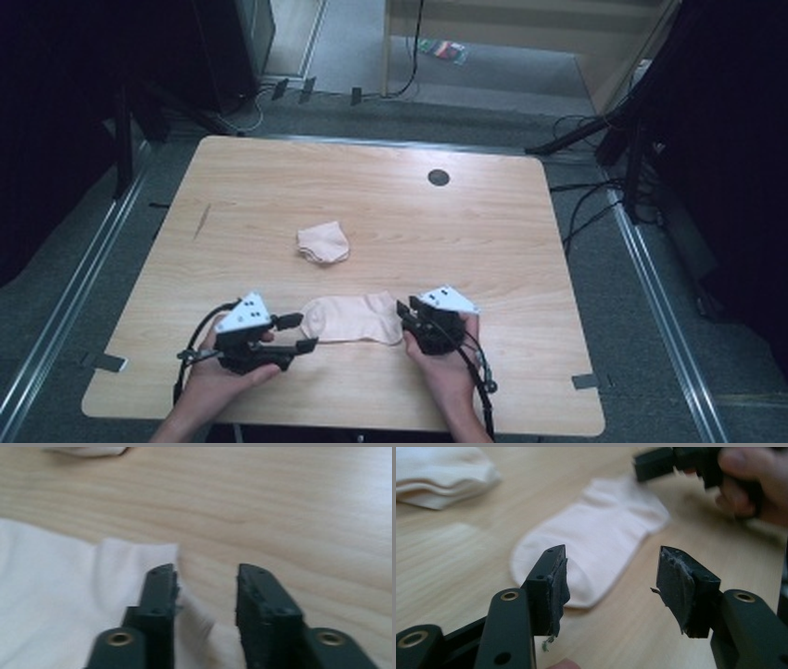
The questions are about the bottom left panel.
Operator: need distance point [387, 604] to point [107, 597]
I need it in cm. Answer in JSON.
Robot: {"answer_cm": 11.9}
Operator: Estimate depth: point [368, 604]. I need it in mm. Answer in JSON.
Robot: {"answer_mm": 128}
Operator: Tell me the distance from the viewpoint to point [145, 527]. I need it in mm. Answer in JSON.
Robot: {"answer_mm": 170}
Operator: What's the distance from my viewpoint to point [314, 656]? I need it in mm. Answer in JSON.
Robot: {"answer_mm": 65}
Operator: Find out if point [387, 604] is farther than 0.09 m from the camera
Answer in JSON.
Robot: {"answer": true}
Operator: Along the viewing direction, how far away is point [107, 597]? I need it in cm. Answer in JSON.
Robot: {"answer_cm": 14.0}
